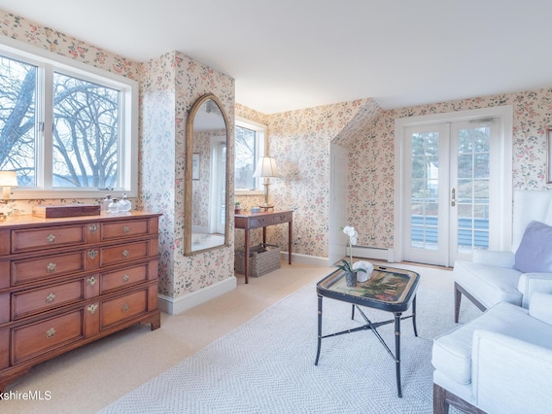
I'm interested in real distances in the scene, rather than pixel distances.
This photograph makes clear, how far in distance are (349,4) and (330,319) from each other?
2.34 meters

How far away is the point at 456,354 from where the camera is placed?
3.86 feet

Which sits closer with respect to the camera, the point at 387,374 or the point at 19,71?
the point at 387,374

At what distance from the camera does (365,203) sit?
15.2ft

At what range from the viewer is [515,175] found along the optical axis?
3575 millimetres

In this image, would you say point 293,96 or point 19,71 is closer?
point 19,71

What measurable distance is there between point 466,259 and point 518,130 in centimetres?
177

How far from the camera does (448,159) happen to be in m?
4.06

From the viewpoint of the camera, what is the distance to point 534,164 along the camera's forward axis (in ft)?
11.4

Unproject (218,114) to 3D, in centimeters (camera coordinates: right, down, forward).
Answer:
(-58, -94, 304)

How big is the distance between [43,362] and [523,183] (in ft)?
16.2

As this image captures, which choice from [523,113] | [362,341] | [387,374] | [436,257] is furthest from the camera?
[436,257]

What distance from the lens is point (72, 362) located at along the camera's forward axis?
6.34ft

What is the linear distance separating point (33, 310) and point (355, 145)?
428 cm

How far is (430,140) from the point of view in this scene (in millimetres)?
4203

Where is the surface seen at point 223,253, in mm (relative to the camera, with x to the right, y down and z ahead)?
(-557, 490, 3172)

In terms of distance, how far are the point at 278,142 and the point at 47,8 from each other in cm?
304

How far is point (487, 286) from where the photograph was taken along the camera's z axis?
76.3 inches

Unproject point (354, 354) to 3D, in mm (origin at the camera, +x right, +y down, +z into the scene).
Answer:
(526, 985, 1959)

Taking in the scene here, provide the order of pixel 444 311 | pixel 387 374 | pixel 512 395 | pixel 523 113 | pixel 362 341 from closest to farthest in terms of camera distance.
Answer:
1. pixel 512 395
2. pixel 387 374
3. pixel 362 341
4. pixel 444 311
5. pixel 523 113

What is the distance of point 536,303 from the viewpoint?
1.51m

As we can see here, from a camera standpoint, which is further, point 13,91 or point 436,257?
point 436,257

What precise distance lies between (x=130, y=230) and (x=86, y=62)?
59.3 inches
